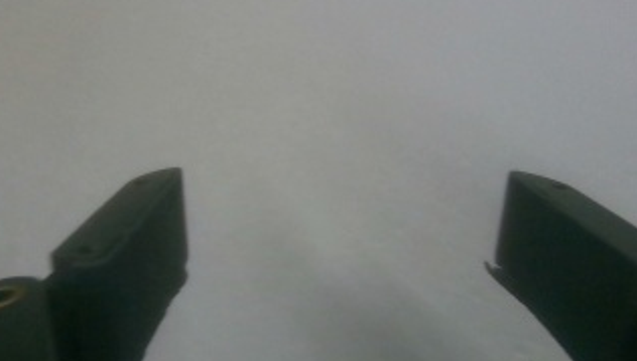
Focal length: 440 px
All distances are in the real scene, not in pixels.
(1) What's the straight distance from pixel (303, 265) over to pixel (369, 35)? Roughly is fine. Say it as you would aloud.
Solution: five inches
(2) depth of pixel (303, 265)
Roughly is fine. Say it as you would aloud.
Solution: six inches
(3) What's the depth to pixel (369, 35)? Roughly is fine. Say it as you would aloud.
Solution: eight inches
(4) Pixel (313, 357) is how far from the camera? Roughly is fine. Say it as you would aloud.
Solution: six inches
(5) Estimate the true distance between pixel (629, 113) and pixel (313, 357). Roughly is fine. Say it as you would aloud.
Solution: seven inches
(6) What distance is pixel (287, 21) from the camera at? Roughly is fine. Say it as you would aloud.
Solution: nine inches
